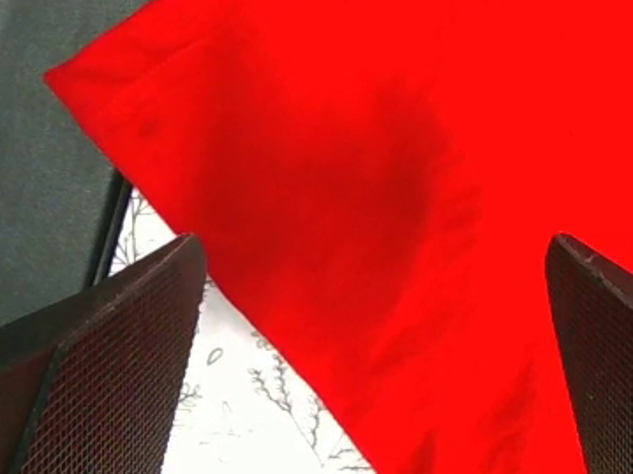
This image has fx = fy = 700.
Input: What's the camera's distance to the red cloth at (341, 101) (centimetres)?
Output: Approx. 17.8 cm
Input: What left-right shift would put the TCP in line with the red cloth (centimetres)?
Output: Left 0.9 cm
